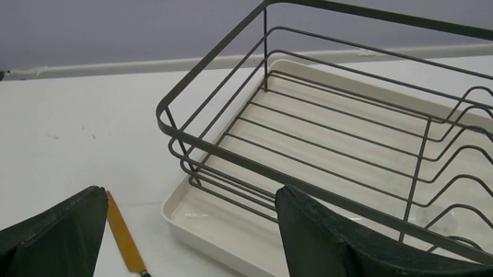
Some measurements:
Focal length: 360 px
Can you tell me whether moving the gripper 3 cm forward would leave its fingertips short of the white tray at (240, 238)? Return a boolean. True
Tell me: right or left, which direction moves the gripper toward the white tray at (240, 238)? Right.
